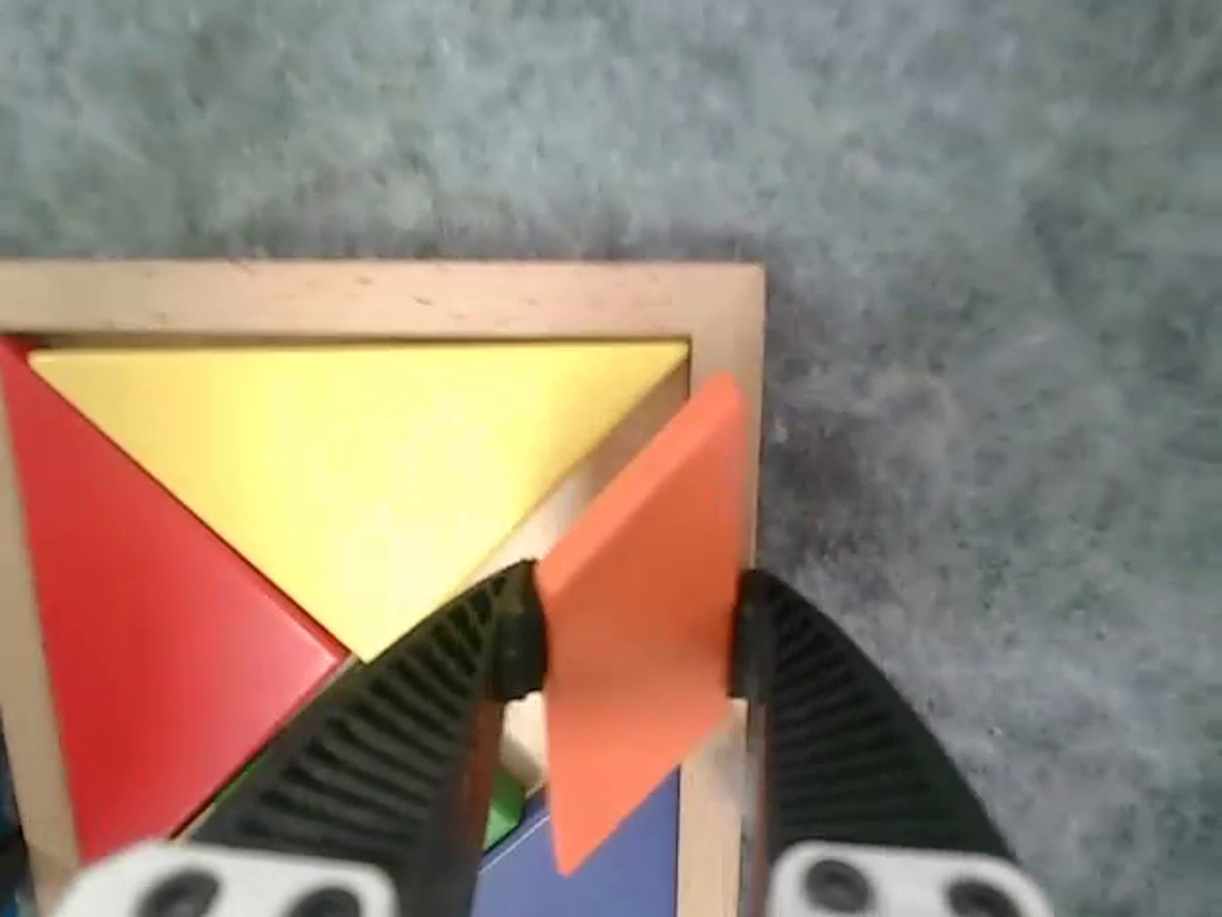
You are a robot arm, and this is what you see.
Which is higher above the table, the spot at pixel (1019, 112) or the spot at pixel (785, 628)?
spot at pixel (785, 628)

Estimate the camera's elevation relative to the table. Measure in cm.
13.2

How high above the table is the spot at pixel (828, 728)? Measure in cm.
4.5

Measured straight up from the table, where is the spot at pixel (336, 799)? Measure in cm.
6.1

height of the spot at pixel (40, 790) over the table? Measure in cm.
1.8

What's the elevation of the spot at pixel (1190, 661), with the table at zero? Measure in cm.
0.0

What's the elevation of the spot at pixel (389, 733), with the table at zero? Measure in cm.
5.1

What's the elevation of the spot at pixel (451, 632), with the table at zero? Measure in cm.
3.4

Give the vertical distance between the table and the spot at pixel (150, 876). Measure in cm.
7.4

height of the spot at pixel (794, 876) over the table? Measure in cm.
6.7

